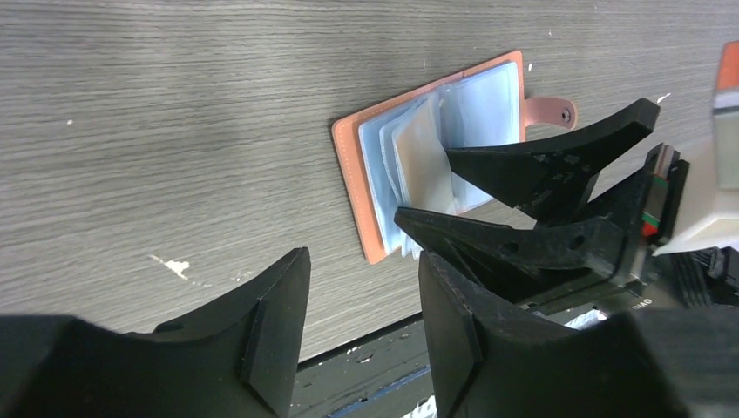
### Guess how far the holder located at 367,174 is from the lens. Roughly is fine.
23 cm.

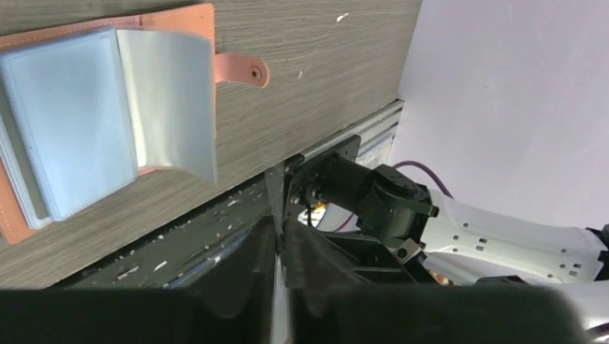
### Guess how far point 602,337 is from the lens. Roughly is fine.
36 cm.

